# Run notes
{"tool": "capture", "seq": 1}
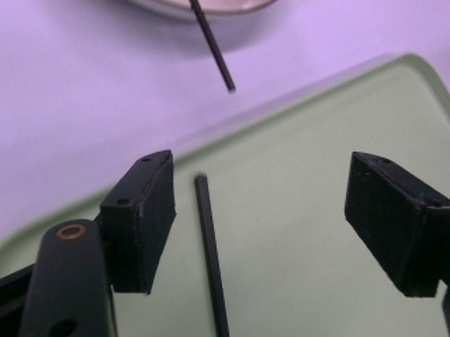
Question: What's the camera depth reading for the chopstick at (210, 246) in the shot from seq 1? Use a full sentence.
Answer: In camera coordinates, the chopstick at (210, 246) in the shot from seq 1 has a depth of 16.2 centimetres.

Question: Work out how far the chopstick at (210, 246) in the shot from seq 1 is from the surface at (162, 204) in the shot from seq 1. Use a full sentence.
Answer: The estimated distance from the surface at (162, 204) in the shot from seq 1 to the chopstick at (210, 246) in the shot from seq 1 is 8.1 centimetres.

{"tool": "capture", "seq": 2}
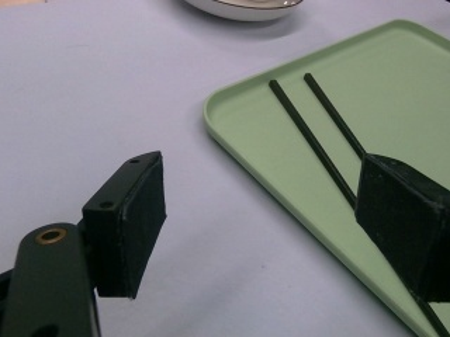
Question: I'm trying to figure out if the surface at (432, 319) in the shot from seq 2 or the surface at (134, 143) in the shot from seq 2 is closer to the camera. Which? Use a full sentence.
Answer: The nearer to the camera, of the surface at (432, 319) in the shot from seq 2 and the surface at (134, 143) in the shot from seq 2, is the surface at (432, 319) in the shot from seq 2.

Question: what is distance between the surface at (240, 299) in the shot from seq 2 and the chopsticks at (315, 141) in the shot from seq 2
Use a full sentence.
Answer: The segment joining the surface at (240, 299) in the shot from seq 2 and the chopsticks at (315, 141) in the shot from seq 2 has a length of 13.5 centimetres.

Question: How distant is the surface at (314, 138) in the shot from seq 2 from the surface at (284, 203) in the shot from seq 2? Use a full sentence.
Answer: A string stretched from the surface at (284, 203) in the shot from seq 2 to the surface at (314, 138) in the shot from seq 2 would measure 7.1 centimetres.

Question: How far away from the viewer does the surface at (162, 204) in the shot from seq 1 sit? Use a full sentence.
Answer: Seen from the camera, the surface at (162, 204) in the shot from seq 1 lies at a depth of 8.8 centimetres.

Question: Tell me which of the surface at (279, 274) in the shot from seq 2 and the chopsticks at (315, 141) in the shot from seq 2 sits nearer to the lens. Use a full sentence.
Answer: Comparing the surface at (279, 274) in the shot from seq 2 with the chopsticks at (315, 141) in the shot from seq 2, the nearer to the camera is the surface at (279, 274) in the shot from seq 2.

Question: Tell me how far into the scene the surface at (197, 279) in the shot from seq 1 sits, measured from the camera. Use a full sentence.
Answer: The surface at (197, 279) in the shot from seq 1 appears at a camera distance of 15.6 centimetres.

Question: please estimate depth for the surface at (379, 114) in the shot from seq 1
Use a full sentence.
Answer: The surface at (379, 114) in the shot from seq 1 appears at a camera distance of 25.2 centimetres.

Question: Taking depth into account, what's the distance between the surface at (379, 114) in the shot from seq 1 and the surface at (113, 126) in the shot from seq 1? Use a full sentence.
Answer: distance from the surface at (379, 114) in the shot from seq 1 to the surface at (113, 126) in the shot from seq 1 is roughly 20.9 centimetres

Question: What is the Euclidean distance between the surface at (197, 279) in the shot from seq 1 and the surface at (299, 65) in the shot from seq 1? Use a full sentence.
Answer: The segment joining the surface at (197, 279) in the shot from seq 1 and the surface at (299, 65) in the shot from seq 1 has a length of 17.4 centimetres.

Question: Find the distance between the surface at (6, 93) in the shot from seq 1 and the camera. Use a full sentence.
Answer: From the lens, the surface at (6, 93) in the shot from seq 1 is about 15.1 centimetres away.

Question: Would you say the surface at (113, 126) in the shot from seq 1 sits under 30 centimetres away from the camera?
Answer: Yep

